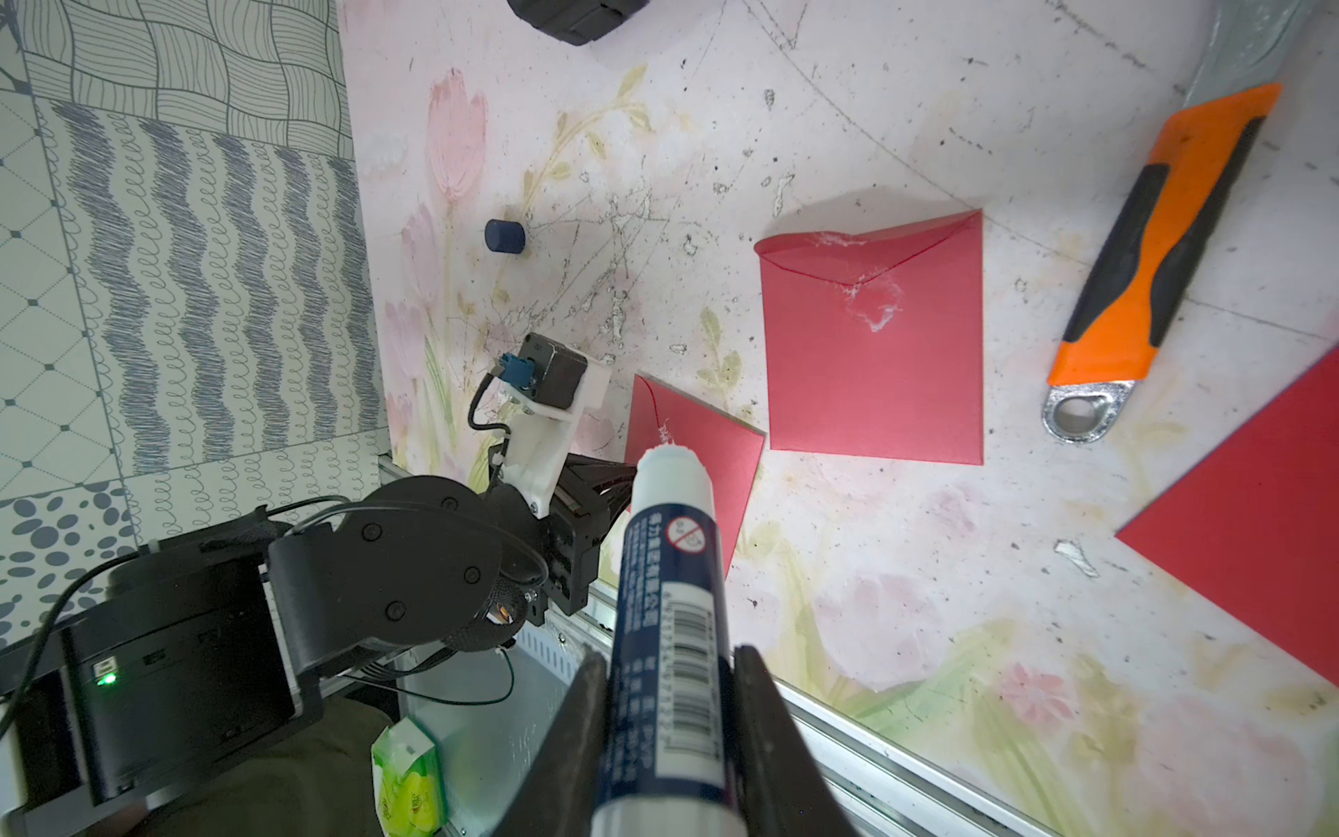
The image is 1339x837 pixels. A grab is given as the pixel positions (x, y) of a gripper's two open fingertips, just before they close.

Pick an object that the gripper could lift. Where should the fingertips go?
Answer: [[512, 209], [512, 266]]

